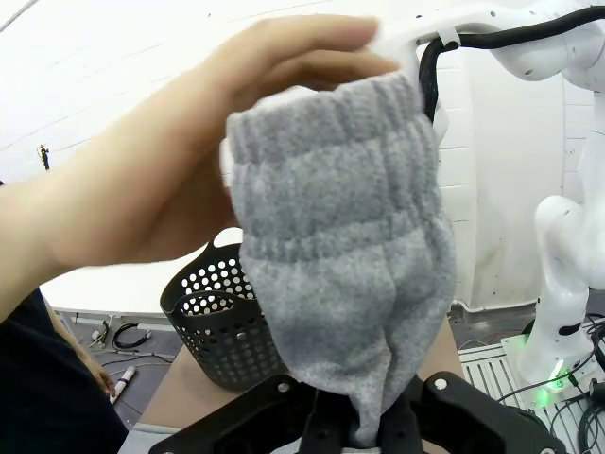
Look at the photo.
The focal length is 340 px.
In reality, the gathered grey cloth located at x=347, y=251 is 5.0 centimeters wide.
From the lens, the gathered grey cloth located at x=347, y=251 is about 7.5 centimeters away.
